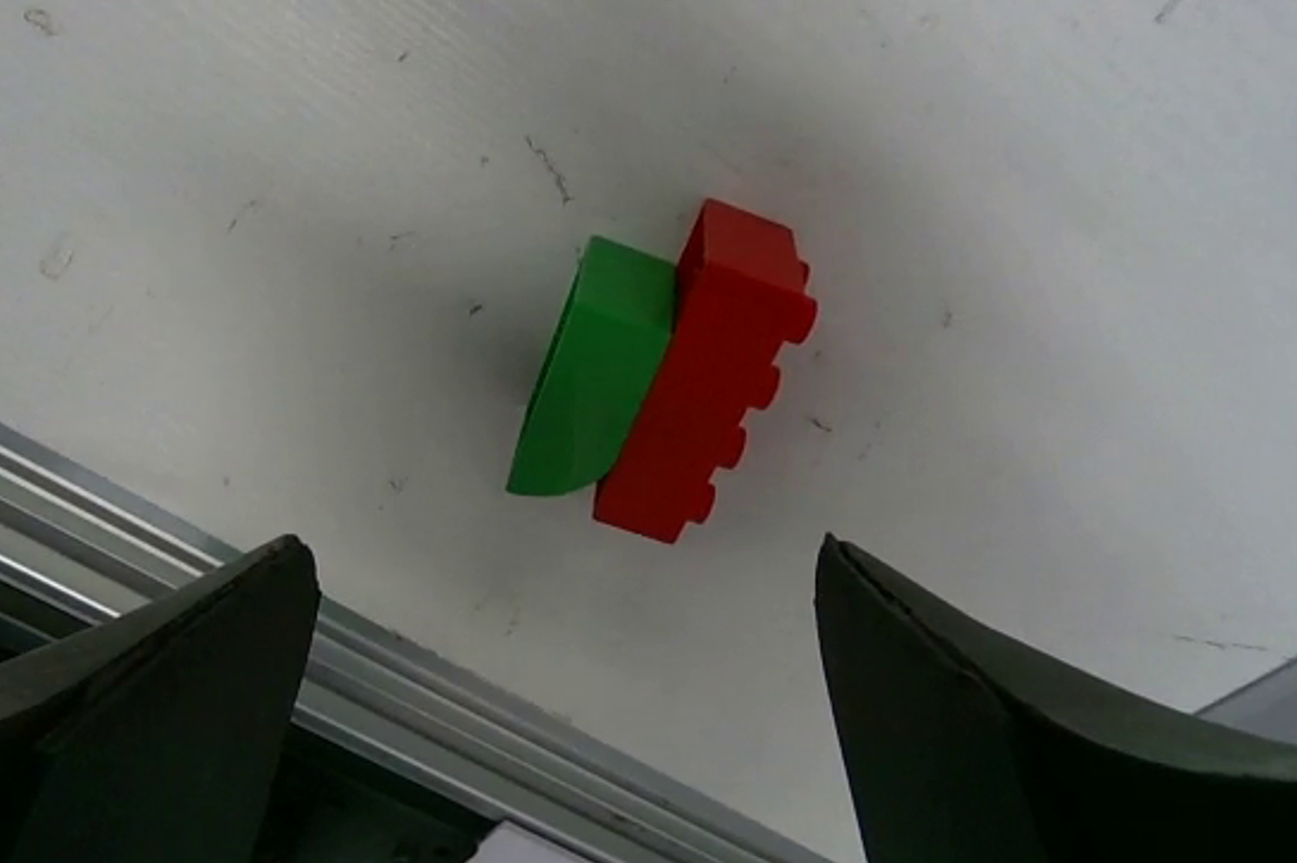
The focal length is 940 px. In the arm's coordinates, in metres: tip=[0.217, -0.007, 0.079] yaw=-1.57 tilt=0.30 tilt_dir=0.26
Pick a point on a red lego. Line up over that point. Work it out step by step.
Red lego: pixel (711, 380)
Where the gripper would land: (589, 419)
Gap right in the image: about 0.023 m
Gap up in the image: about 0.010 m
Image right, in the arm's axes = (cos(yaw), sin(yaw)) = (cos(-1.57), sin(-1.57)) = (0.001, -1.000)
Image up, in the arm's axes = (-sin(yaw), cos(yaw)) = (1.000, 0.001)
Move = gap right * image right + gap up * image up = 0.023 * (0.001, -1.000) + 0.010 * (1.000, 0.001) = (0.010, -0.023) m
Goal = tip + move = (0.217, -0.007) + (0.010, -0.023) = (0.227, -0.030) m
Distance to move = sqrt(0.010^2 + (-0.023)^2) = 0.025 m
Lined up before the move (within 0.02 m)? 0.025 >= 0.02, so no
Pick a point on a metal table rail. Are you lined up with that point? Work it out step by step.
Metal table rail: pixel (437, 725)
Where the gripper would land: (589, 419)
Gap right in the image: about -0.053 m
Gap up in the image: about -0.145 m
Image right, in the arm's axes = (cos(yaw), sin(yaw)) = (cos(-1.57), sin(-1.57)) = (0.001, -1.000)
Image up, in the arm's axes = (-sin(yaw), cos(yaw)) = (1.000, 0.001)
Move = gap right * image right + gap up * image up = -0.053 * (0.001, -1.000) + (-0.145) * (1.000, 0.001) = (-0.145, 0.053) m
Goal = tip + move = (0.217, -0.007) + (-0.145, 0.053) = (0.072, 0.046) m
Distance to move = sqrt((-0.145)^2 + 0.053^2) = 0.154 m
Lined up (within 0.02 m)? 0.154 >= 0.02, so no
